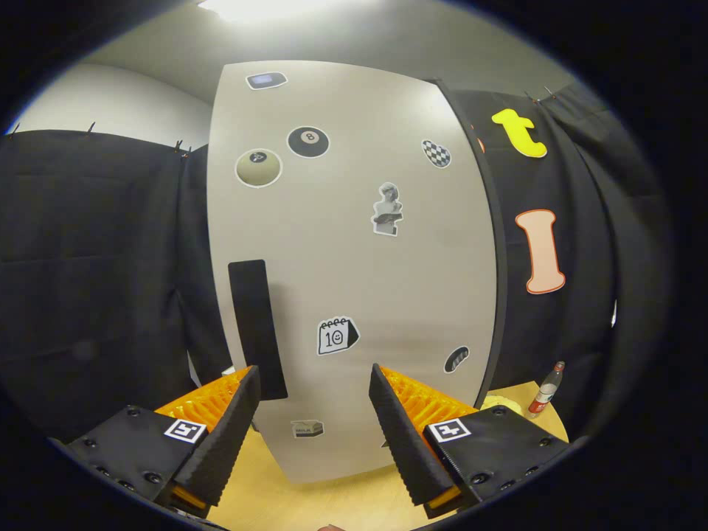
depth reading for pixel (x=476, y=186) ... 29.5 cm
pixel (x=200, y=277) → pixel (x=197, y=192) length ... 46.9 cm
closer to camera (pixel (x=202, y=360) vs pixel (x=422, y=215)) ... Pixel (x=422, y=215)
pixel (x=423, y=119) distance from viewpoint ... 26.5 cm
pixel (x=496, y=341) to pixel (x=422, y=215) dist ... 25.8 cm
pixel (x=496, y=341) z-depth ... 32.2 cm
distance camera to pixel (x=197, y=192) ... 91.1 cm
